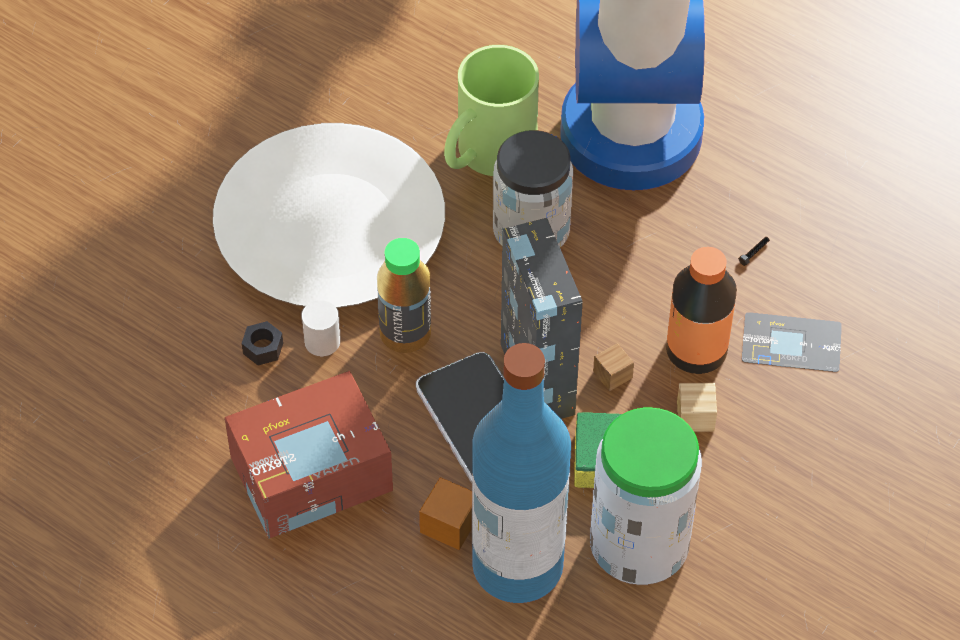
Estimate the distance from the camera to the cube at (613, 367). A rough figure will do. Answer in a sentence. The cube at (613, 367) has a depth from the camera of 7 feet.
what depth is the bottle at (701, 313) at
A rough figure will do. Answer in a sentence. The bottle at (701, 313) has a depth from the camera of 7 feet.
What's the camera depth reading for the jar at (533, 183)? A rough figure will do. Answer in a sentence. The distance from the camera to the jar at (533, 183) is 7 feet.
